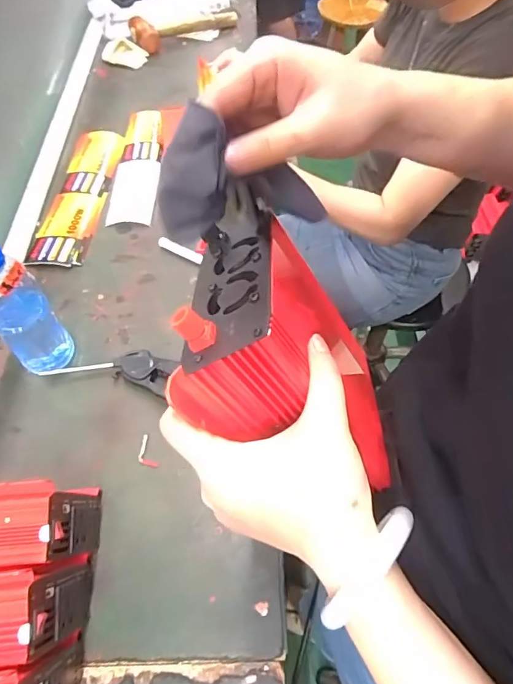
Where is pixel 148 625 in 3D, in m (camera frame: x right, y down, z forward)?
(-0.110, 0.288, 0.464)

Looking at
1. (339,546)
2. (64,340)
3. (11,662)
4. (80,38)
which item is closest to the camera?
(339,546)

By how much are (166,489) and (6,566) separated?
0.197 m

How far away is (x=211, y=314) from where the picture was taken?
0.274 m

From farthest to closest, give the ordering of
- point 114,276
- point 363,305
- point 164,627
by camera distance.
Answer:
point 363,305 > point 114,276 > point 164,627

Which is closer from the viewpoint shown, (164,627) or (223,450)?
(223,450)

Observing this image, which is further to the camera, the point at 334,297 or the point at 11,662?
the point at 334,297

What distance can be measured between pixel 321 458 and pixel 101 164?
2.580 feet

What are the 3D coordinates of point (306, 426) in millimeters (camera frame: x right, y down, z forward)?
(27, 46, 248)

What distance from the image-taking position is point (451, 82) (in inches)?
11.36

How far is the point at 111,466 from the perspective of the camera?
55.4 cm

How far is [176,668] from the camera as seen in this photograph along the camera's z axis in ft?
1.477

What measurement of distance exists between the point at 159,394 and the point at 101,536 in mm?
181

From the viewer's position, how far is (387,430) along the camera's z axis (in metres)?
0.340

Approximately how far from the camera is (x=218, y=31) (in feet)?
3.668

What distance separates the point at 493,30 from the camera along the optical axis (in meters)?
0.566

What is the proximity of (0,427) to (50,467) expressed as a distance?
0.094 metres

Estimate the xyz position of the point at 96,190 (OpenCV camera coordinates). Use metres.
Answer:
(-0.283, -0.268, 0.815)

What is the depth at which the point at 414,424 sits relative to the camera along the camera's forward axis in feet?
0.977

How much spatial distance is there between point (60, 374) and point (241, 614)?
0.373 metres

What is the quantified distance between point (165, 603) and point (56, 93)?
1077 mm

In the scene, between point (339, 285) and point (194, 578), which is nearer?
point (194, 578)

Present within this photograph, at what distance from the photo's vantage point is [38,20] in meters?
1.092
